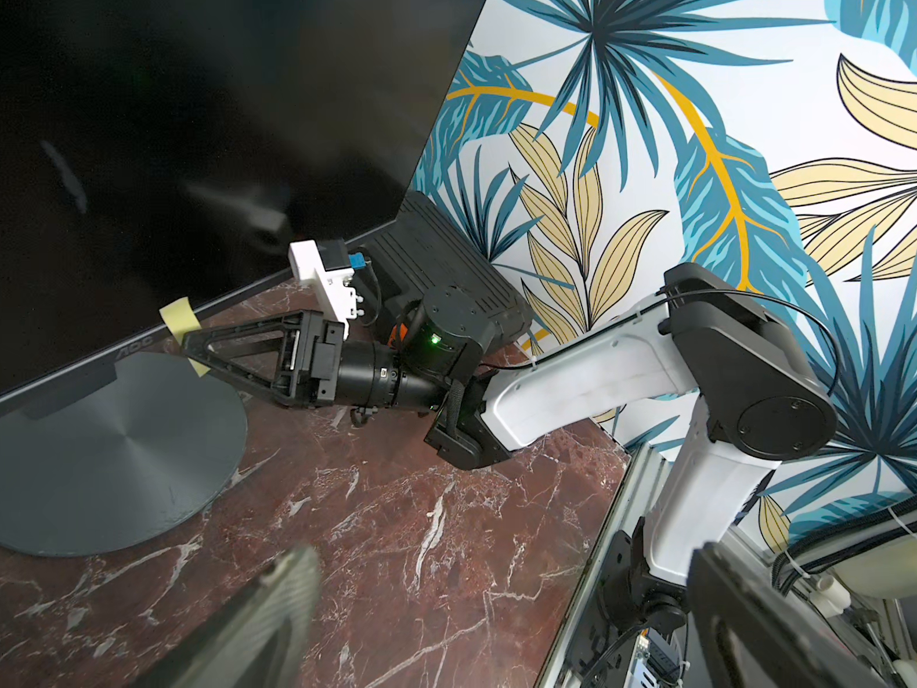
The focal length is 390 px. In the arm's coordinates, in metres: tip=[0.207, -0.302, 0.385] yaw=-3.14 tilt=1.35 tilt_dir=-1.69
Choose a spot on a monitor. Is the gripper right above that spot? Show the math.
Monitor: pixel (127, 143)
Spot straight below the gripper: below the picture
Error right in the picture ≈ -0.181 m
Error up in the picture ≈ 0.162 m
Picture right, in the arm's axes = (cos(yaw), sin(yaw)) = (cos(-3.14), sin(-3.14)) = (-1.000, -0.002)
Picture up, in the arm's axes = (-sin(yaw), cos(yaw)) = (0.002, -1.000)
Move = error right × picture right + error up × picture up = -0.181 × (-1.000, -0.002) + 0.162 × (0.002, -1.000) = (0.181, -0.162) m
Goal = tip + move = (0.207, -0.302) + (0.181, -0.162) = (0.388, -0.464) m
Length of the move = √(0.181² + (-0.162)²) = 0.243 m
Lined up (within 0.02 m)? 0.243 ≥ 0.02, so no
